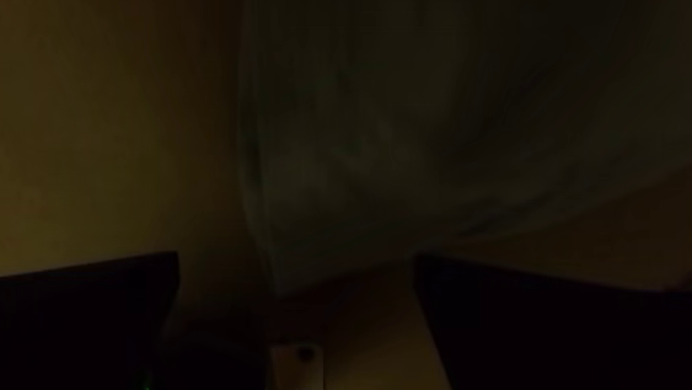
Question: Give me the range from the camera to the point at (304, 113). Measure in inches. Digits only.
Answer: 5.3

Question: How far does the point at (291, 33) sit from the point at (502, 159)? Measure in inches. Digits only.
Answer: 3.7

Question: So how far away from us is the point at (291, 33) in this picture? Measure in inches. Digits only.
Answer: 4.8

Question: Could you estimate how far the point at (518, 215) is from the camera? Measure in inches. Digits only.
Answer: 7.0

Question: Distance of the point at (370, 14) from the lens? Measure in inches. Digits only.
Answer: 4.9

